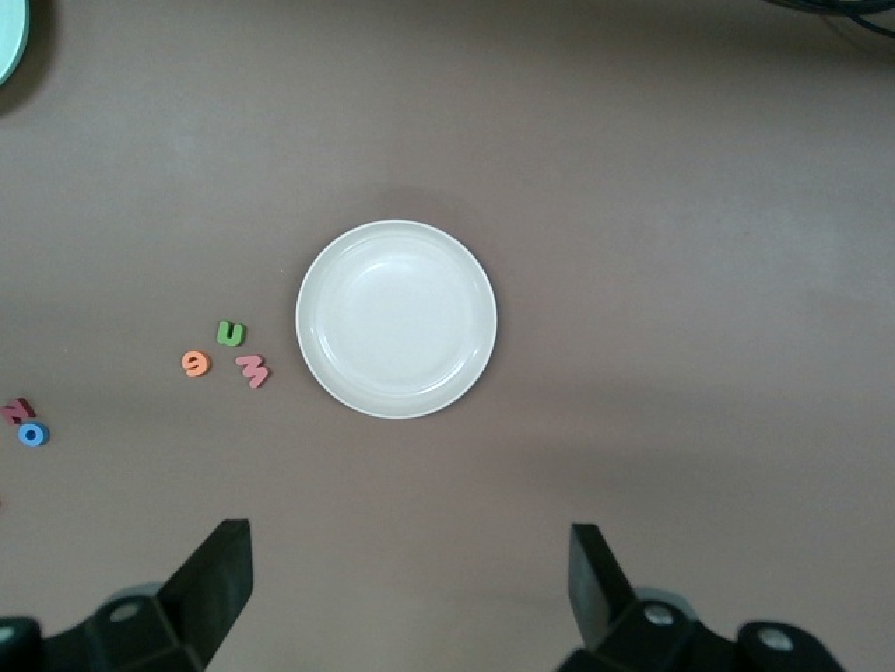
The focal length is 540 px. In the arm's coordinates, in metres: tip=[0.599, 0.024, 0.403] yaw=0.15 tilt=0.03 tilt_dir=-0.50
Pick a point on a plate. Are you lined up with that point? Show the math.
Plate: pixel (396, 311)
Going straight down, the gripper lands at: (428, 345)
Offset right in the image ≈ -0.031 m
Offset up in the image ≈ 0.035 m
Image right, in the arm's axes = (cos(yaw), sin(yaw)) = (cos(0.15), sin(0.15)) = (0.989, 0.149)
Image up, in the arm's axes = (-sin(yaw), cos(yaw)) = (-0.149, 0.989)
Move = offset right * image right + offset up * image up = -0.031 * (0.989, 0.149) + 0.035 * (-0.149, 0.989) = (-0.036, 0.030) m
New position = tip + move = (0.599, 0.024) + (-0.036, 0.030) = (0.563, 0.054) m
Distance to move = sqrt((-0.036)^2 + 0.030^2) = 0.047 m
Lined up (within 0.02 m)? 0.047 >= 0.02, so no
